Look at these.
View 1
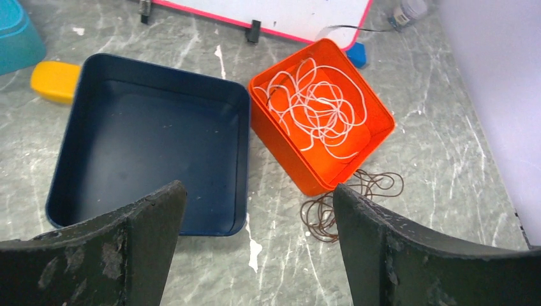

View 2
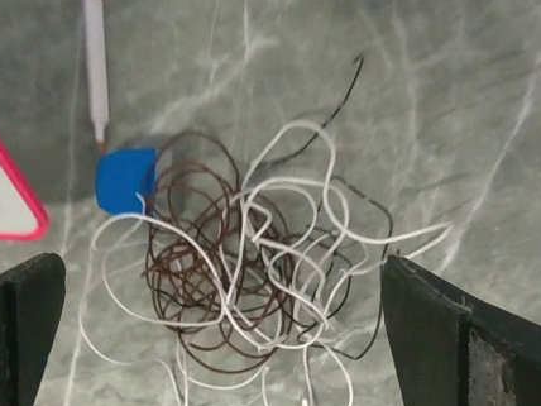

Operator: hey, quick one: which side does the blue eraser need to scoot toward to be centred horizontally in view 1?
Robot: left
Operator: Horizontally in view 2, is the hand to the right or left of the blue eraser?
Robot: right
